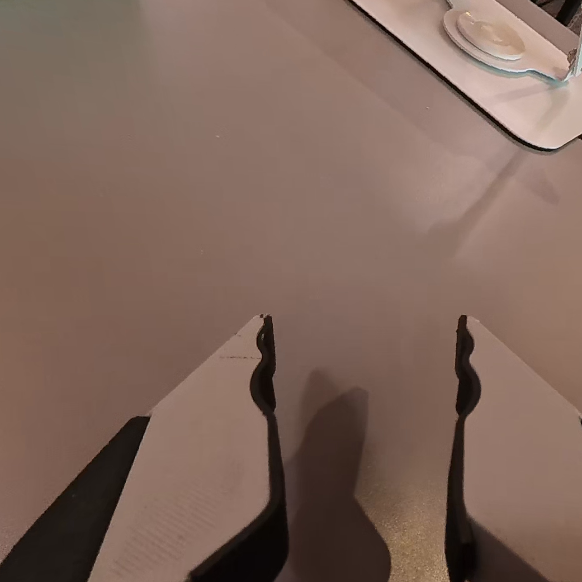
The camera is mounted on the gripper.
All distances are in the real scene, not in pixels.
Pixel (422, 275) and pixel (510, 37) are 290 millimeters apart.
Pixel (562, 521) and pixel (487, 202) are 246 millimeters apart.
Pixel (443, 183) and pixel (368, 422) are 169 millimeters apart.
Pixel (422, 275) is at a depth of 228 millimeters.
The distance between the lens and pixel (368, 422) is 174 millimeters.
